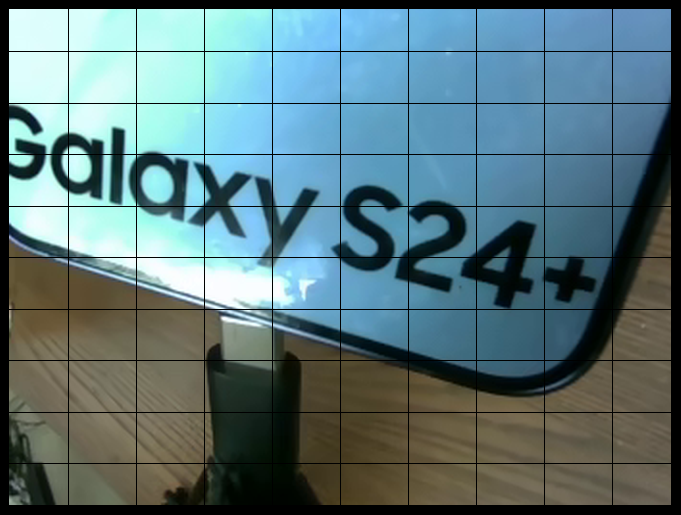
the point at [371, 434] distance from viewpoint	45 cm
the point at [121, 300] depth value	64 cm
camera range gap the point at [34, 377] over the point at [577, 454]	38 cm
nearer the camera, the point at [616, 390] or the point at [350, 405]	the point at [616, 390]
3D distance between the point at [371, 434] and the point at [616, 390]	17 cm
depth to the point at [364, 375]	45 cm
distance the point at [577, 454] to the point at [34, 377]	64 cm
